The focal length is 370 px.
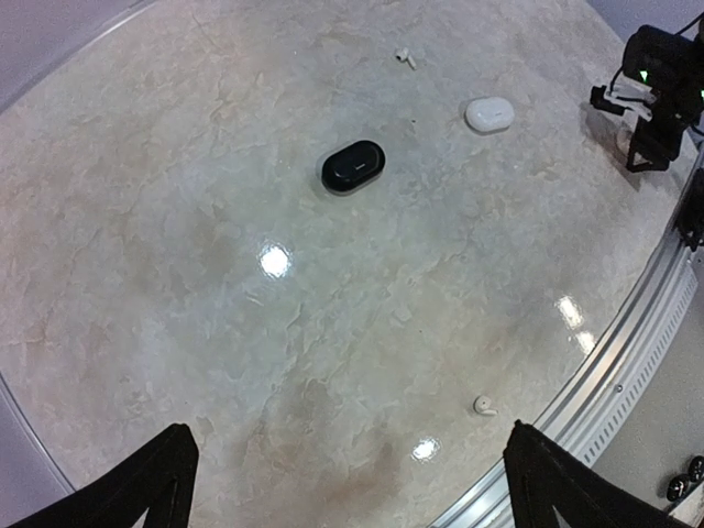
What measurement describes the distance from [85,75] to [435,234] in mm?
458

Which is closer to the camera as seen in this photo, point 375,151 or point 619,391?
point 375,151

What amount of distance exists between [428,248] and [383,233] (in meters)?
0.049

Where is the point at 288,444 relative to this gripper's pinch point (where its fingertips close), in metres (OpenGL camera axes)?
(-0.057, -0.122, -0.227)

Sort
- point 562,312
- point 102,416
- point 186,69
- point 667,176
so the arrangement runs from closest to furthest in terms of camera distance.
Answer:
point 102,416
point 186,69
point 562,312
point 667,176

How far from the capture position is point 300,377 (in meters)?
0.333

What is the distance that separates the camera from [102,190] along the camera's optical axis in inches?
12.91

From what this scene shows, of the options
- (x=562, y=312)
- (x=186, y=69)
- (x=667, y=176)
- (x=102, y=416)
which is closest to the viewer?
(x=102, y=416)

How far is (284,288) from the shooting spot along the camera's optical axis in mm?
344

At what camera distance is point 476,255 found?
381mm

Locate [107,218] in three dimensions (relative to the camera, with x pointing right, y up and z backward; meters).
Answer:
(-0.245, 0.041, -0.325)

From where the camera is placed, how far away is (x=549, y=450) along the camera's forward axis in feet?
0.246

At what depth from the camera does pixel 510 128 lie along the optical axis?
0.419 meters

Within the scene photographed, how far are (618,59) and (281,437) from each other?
798 mm

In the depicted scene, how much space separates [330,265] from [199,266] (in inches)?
4.90

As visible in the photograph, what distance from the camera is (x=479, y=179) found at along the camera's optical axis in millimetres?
397

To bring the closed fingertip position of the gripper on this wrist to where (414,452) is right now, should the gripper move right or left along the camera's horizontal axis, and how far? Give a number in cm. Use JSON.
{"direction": "right", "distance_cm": 6.5}

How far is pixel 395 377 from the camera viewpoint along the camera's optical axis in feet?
1.136

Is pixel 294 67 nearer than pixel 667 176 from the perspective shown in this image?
Yes

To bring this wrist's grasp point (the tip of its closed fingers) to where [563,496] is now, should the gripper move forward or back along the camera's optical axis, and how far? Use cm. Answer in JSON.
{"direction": "back", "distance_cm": 2.9}

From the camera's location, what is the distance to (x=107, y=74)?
348 mm

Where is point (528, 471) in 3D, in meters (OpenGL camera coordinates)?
(0.047, -0.056, -0.080)

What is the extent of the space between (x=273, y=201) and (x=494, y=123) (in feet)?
0.877

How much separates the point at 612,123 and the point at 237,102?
54.1cm

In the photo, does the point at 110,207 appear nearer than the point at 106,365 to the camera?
No

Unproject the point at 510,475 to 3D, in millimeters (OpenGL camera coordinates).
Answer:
(47, -63, -89)

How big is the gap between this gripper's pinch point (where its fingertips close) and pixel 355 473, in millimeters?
279
